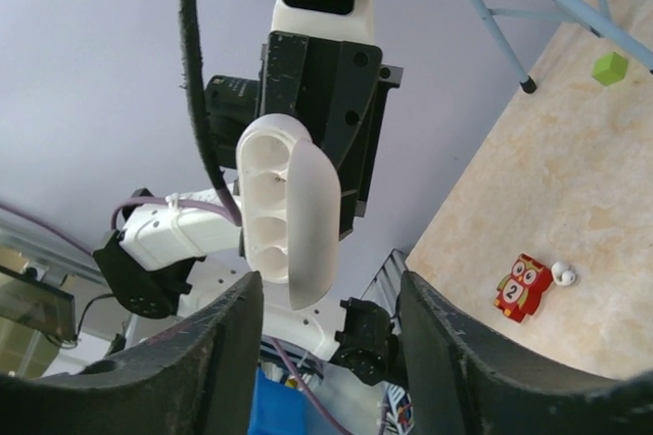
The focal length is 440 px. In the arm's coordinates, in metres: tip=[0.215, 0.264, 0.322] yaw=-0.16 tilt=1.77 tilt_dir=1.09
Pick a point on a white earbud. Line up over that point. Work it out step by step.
White earbud: pixel (562, 272)
Going straight down, the gripper lands at: (332, 279)
Gap right in the picture ~ -0.025 m (measured parallel to the ground, though from here the point appears right of the landing spot)
Gap up in the picture ~ 0.256 m
Picture right, in the arm's axes = (cos(yaw), sin(yaw)) = (cos(-0.16), sin(-0.16)) = (0.987, -0.159)
Picture up, in the arm's axes = (-sin(yaw), cos(yaw)) = (0.159, 0.987)
Move = gap right * picture right + gap up * picture up = -0.025 * (0.987, -0.159) + 0.256 * (0.159, 0.987) = (0.016, 0.257) m
Target = tip + move = (0.215, 0.264) + (0.016, 0.257) = (0.231, 0.521) m
Distance to move = sqrt(0.016**2 + 0.257**2) = 0.257 m
Lined up before moving (within 0.02 m)? 0.257 >= 0.02, so no
